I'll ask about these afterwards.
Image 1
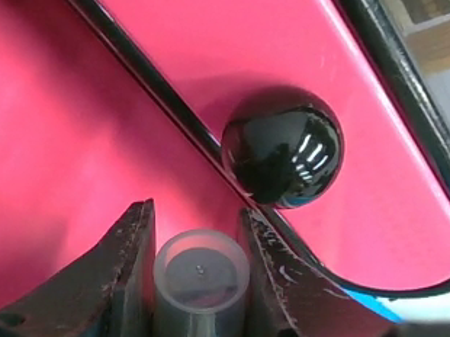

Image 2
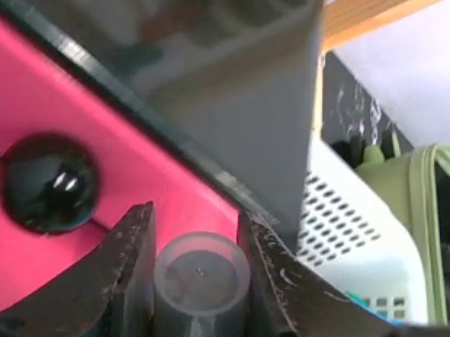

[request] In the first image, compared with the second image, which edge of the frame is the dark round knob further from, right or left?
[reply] left
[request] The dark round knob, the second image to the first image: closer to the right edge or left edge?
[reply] right edge
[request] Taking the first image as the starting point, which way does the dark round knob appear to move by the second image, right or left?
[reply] left
